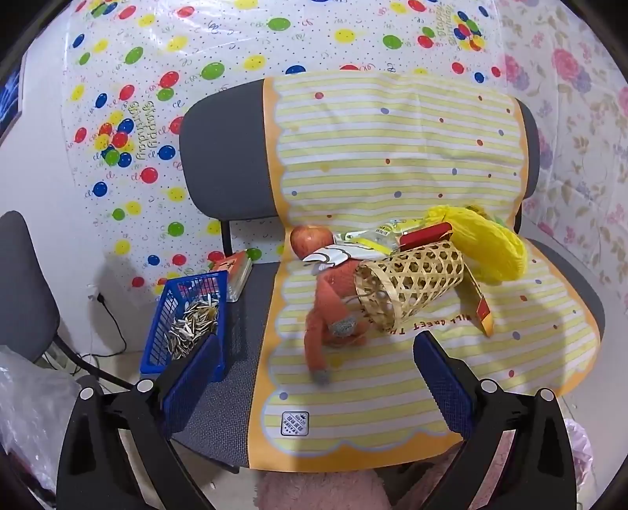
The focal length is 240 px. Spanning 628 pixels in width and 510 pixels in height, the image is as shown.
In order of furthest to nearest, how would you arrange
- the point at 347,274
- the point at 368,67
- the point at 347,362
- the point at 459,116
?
the point at 368,67 → the point at 459,116 → the point at 347,274 → the point at 347,362

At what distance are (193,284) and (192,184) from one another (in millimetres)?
209

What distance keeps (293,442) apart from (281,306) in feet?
0.662

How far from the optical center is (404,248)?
0.974ft

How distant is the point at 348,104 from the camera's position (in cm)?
34.5

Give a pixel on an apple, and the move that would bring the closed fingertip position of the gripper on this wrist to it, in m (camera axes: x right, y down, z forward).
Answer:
[308,238], offset (-0.013, -0.084, 0.294)

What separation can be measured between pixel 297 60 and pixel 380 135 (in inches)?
10.67

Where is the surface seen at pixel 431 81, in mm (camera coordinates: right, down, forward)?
(228, -367, 333)

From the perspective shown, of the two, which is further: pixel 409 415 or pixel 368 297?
pixel 368 297

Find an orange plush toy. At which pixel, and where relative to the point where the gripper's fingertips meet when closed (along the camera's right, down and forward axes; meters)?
(334, 298), offset (0.020, 0.000, 0.134)

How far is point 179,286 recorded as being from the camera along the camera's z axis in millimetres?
334

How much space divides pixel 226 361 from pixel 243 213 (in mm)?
279

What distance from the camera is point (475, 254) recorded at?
29.5 centimetres

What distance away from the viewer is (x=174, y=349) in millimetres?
257

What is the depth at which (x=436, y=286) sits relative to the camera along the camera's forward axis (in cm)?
25.6

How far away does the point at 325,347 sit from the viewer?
0.285m

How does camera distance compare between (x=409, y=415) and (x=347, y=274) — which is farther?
(x=347, y=274)

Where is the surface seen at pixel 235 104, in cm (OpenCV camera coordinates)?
(-15.0, -30.2, 35.7)

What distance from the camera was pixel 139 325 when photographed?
2.346ft
